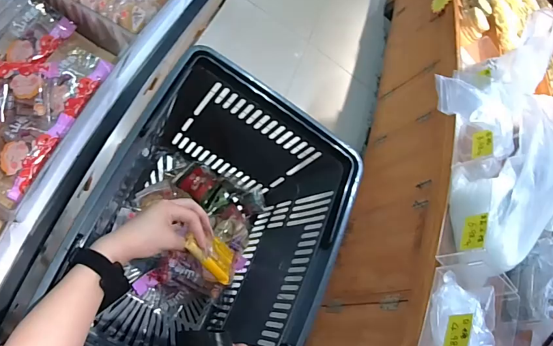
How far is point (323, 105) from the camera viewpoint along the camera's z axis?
2017mm

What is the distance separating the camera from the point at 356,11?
8.207 ft

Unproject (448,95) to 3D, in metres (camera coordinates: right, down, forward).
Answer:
(0.537, -0.239, 1.142)

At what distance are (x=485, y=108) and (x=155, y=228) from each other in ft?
3.401

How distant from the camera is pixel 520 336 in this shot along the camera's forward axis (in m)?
0.946

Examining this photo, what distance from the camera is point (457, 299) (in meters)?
0.900

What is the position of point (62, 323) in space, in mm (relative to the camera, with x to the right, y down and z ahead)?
(-200, 144, 322)

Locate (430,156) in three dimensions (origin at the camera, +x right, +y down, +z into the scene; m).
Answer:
(0.543, -0.060, 1.332)

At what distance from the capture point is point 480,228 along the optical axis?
931 mm

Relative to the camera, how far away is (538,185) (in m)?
0.950

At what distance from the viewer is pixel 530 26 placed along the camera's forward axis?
1.122 metres

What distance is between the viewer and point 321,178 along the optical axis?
67.5 centimetres

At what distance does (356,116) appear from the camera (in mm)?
2053

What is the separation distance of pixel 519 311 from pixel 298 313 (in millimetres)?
841
